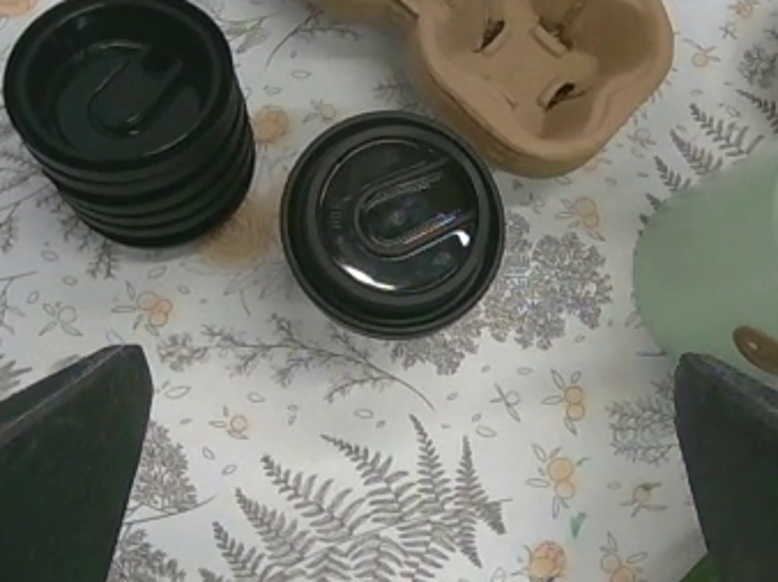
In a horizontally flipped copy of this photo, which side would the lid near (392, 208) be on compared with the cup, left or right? right
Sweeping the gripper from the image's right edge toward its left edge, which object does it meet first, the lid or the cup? the cup
